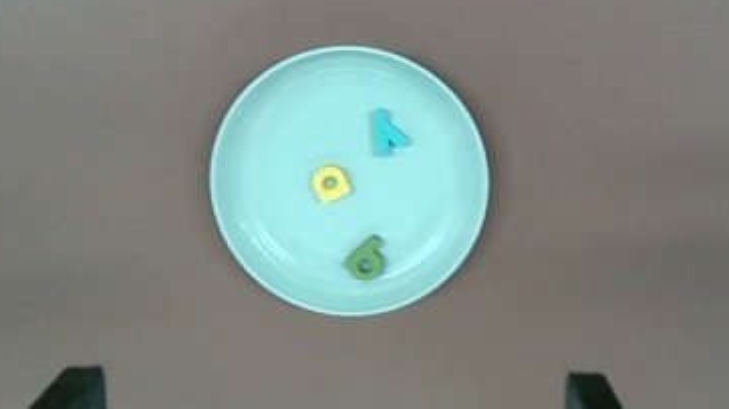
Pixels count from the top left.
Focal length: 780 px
(1) Edge to edge, how wide is the blue plate? Report lengths in centimeters.
Solution: 19.8
